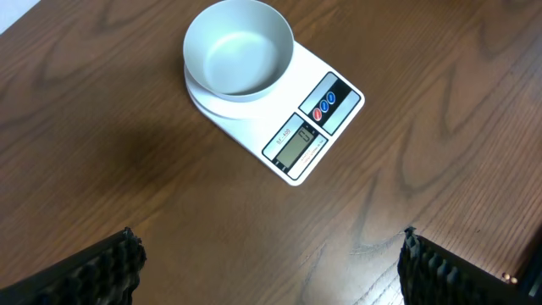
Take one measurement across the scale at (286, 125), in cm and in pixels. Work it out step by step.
Physical span ≈ 15.3 cm
Edge pixels: (232, 138), (305, 48)
Apparent span = √((305 − 232)² + (138 − 48)²) = 116 px
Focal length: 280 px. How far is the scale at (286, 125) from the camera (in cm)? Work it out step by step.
Distance from the camera = focal length × physical span ÷ apparent span = 280 × 15.3 ÷ 116 = 36.9 cm
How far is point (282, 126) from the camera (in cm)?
34.2
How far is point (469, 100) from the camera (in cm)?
37.4
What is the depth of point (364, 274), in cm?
32.5
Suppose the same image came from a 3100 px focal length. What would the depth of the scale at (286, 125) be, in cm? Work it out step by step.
Distance from the camera = focal length × physical span ÷ apparent span = 3100 × 15.3 ÷ 116 = 408.9 cm
